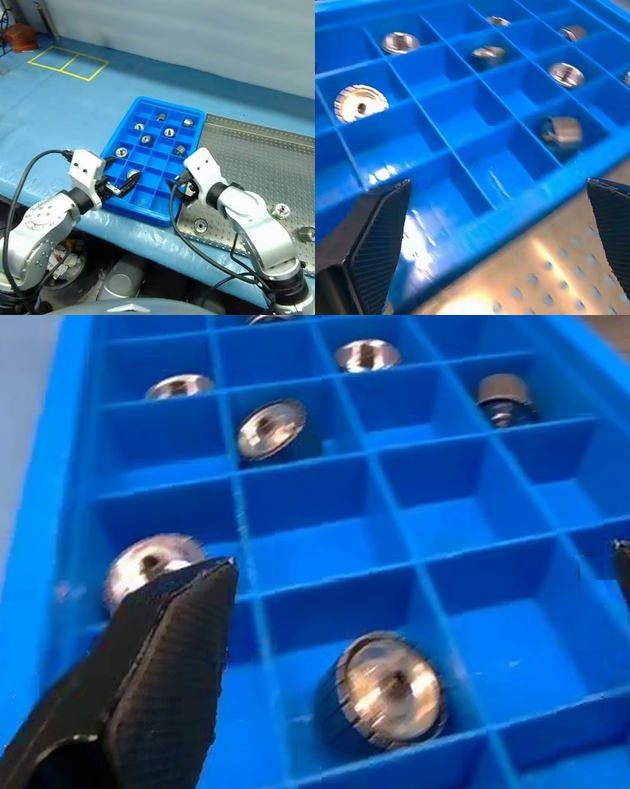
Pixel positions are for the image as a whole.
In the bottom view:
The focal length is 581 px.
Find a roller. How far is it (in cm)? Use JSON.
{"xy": [381, 689], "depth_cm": 16.6}
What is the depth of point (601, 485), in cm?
24.7
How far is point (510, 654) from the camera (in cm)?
20.3
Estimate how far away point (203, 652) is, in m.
0.08
